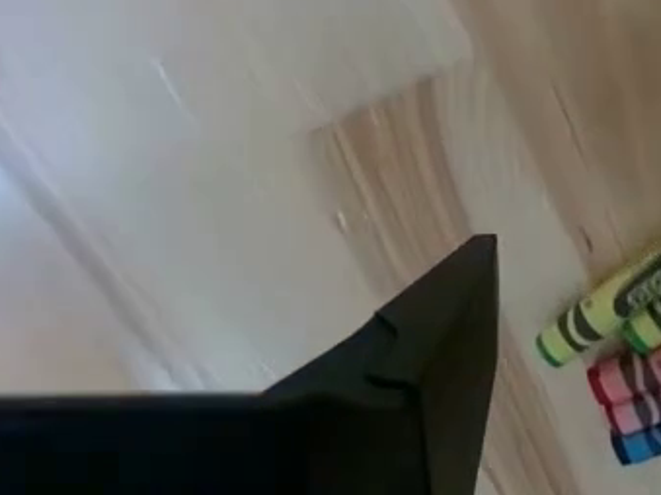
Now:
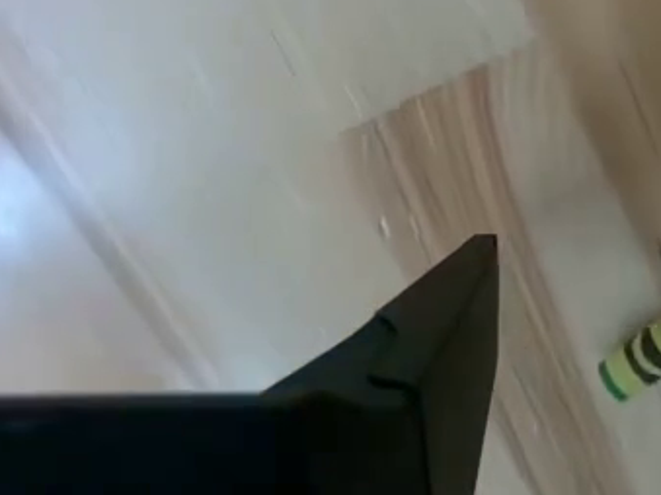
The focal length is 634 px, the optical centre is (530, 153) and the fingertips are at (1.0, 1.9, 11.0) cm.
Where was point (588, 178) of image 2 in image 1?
[522, 177]
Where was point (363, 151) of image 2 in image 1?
[322, 151]
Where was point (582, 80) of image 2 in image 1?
[516, 92]
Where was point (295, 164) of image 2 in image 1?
[258, 163]
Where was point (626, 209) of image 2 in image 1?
[555, 203]
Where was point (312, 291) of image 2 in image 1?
[276, 280]
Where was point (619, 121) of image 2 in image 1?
[549, 128]
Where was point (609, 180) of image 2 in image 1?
[540, 178]
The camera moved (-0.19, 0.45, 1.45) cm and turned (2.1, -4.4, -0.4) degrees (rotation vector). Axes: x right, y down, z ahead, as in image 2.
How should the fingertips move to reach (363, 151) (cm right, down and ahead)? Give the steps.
In image 1: (322, 151)
Lens distortion: small
With the camera's turn undone = (322, 151) rotated by (-2.1, 4.4, 0.4) degrees = (375, 173)
Shift in y = 173 − 151 = 22 px
Pixels from centre = 173 − 153 = 20 px
Depth = (focal length × move down − pixels from centre × move ahead) ÷ shift = (634 × 0.45 − 20 × 1.45) ÷ 22 = (285.3 − 29) ÷ 22 = 256.3 ÷ 22 = 11.7 cm
Right of the camera = (x − centre x) × depth ÷ focal length = (363 − 530) × 11.7 ÷ 634 = -3.1 cm
Down from the camera = (y − centre y) × depth ÷ focal length = (151 − 153) × 11.7 ÷ 634 = 0.0 cm
From the fingertips = (right, down, depth) − fingertips = (-3.1, 0.0, 11.7) − (1.0, 1.9, 11.0) = (-4.1, -1.9, 0.7) cm
If I closed now, would that point be between the fingertips? maybe
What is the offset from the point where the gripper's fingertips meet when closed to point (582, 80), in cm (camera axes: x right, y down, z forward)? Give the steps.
In image 1: (516, 92)
Lens distortion: small
With the camera's turn undone = (516, 92) rotated by (-2.1, 4.4, 0.4) degrees = (565, 115)
Shift in y = 115 − 80 = 35 px
Pixels from centre = 115 − 153 = -38 px
Depth = (focal length × move down − pixels from centre × move ahead) ÷ shift = (634 × 0.45 − (-38) × 1.45) ÷ 35 = (285.3 − (-55.1)) ÷ 35 = 340.4 ÷ 35 = 9.7 cm
Right of the camera = (x − centre x) × depth ÷ focal length = (582 − 530) × 9.7 ÷ 634 = 0.8 cm
Down from the camera = (y − centre y) × depth ÷ focal length = (80 − 153) × 9.7 ÷ 634 = -1.1 cm
From the fingertips = (right, down, depth) − fingertips = (0.8, -1.1, 9.7) − (1.0, 1.9, 11.0) = (-0.2, -3.0, -1.3) cm
If I closed now, would that point be between the fingertips? no
